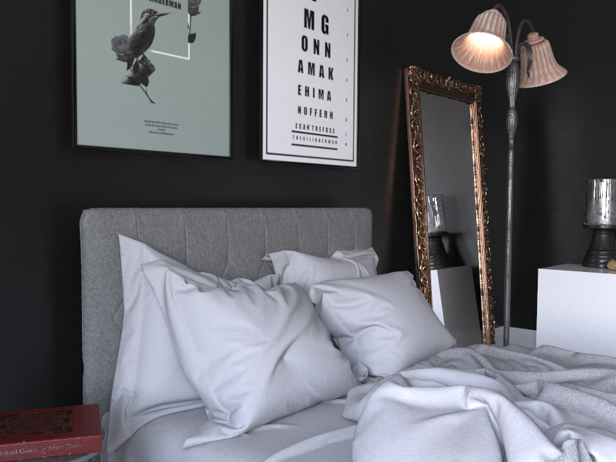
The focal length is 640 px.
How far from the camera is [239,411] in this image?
204 cm

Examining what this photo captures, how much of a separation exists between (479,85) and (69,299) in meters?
3.57

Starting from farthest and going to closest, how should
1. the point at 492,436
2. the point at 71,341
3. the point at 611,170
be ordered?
the point at 611,170
the point at 71,341
the point at 492,436

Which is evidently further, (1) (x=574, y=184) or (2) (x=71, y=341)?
(1) (x=574, y=184)

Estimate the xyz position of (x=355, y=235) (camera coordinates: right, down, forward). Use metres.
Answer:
(0.26, 0.02, 3.48)

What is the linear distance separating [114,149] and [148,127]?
190 mm

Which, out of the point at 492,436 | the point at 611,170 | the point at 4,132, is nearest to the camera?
the point at 492,436

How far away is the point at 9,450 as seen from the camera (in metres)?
1.57

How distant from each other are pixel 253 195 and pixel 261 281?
0.51 meters

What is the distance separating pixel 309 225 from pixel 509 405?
168 centimetres

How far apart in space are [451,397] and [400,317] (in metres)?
0.93

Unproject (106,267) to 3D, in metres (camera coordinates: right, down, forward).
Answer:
(-0.74, 0.13, 2.33)

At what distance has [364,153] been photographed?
3797mm

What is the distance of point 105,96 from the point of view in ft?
7.98

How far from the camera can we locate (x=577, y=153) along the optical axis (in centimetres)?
493

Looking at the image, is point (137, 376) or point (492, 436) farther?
point (137, 376)

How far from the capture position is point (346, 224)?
3.42 meters

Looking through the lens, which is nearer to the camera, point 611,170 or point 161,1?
point 161,1

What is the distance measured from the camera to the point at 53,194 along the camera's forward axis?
2.34 m

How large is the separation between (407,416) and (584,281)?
9.77ft

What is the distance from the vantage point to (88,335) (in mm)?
2312

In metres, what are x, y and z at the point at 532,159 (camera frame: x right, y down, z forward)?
(1.77, -0.56, 5.15)

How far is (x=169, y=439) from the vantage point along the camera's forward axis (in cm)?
205
